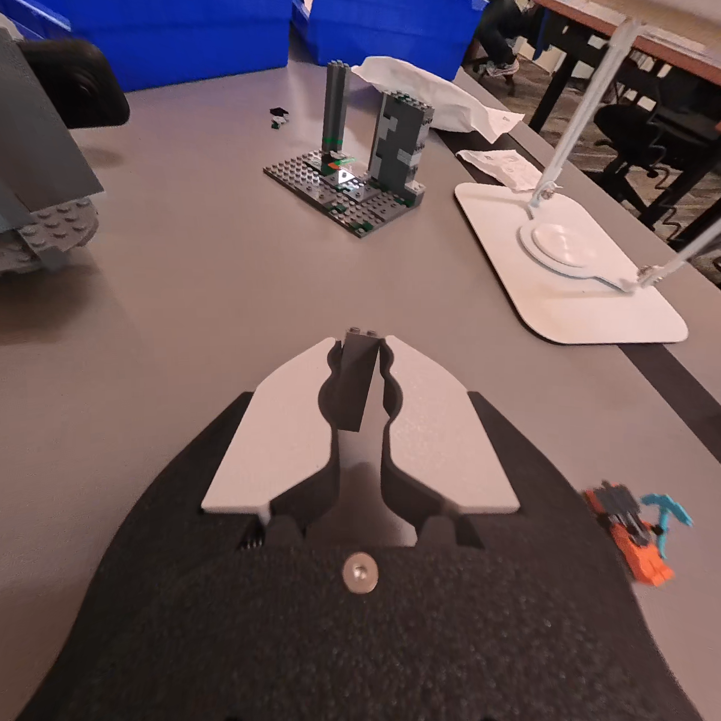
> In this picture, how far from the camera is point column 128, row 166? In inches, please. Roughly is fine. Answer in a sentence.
Point column 128, row 166 sits about 10in away.
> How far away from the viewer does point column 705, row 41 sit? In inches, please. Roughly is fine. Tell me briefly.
Maybe 7in.
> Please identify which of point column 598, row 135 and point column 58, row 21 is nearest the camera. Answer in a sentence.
Point column 58, row 21 is nearer the lens.
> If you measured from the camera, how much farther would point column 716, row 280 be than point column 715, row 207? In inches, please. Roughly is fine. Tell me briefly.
Close to 19in.
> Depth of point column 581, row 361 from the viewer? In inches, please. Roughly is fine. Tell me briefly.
Roughly 9in.
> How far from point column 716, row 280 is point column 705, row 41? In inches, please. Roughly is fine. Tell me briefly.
roughly 95in
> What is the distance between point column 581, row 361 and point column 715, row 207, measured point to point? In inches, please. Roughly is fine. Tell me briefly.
About 70in.
